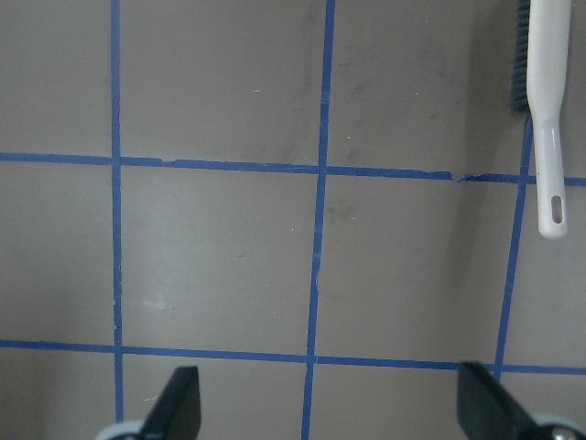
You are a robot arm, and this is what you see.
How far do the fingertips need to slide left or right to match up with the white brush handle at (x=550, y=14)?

right 9.4 inches

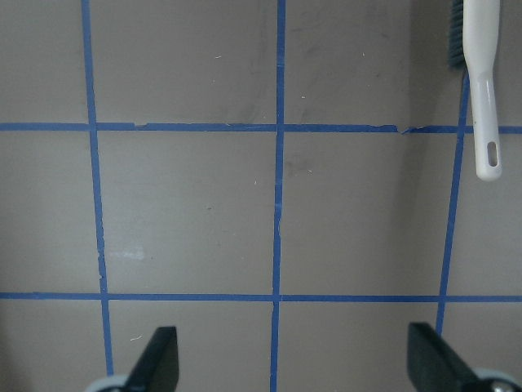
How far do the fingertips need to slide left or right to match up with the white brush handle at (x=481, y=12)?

right 8.9 inches

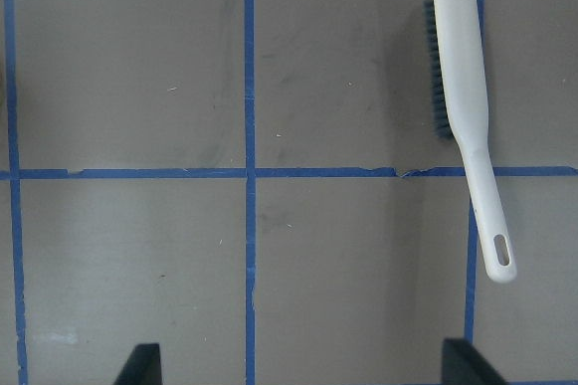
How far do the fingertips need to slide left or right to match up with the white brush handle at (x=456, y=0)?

right 6.5 inches

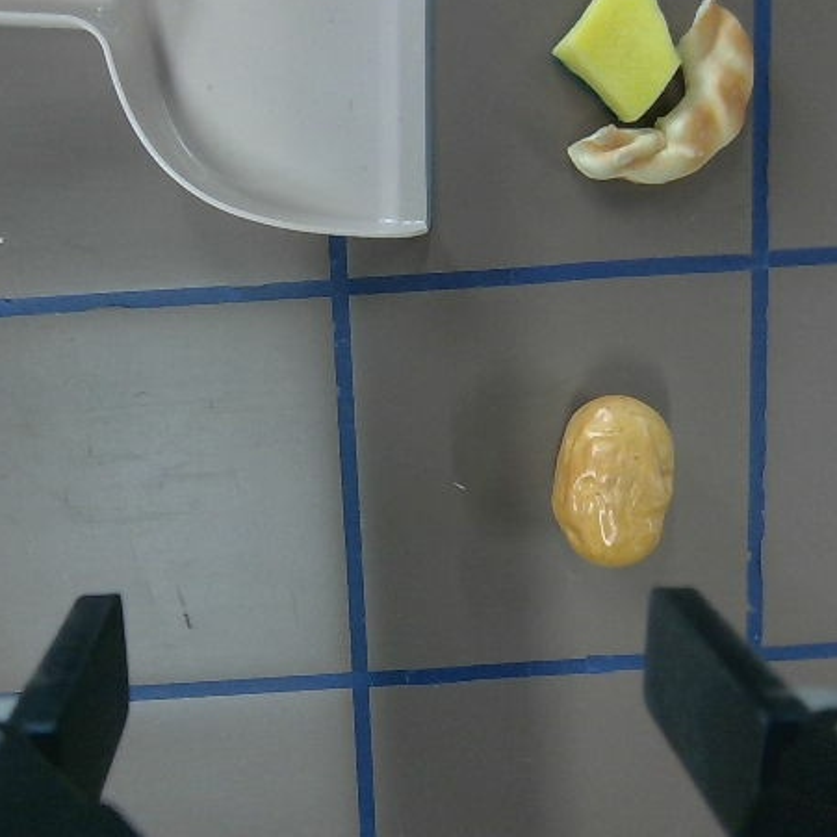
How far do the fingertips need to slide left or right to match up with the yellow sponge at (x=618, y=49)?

right 5.3 inches

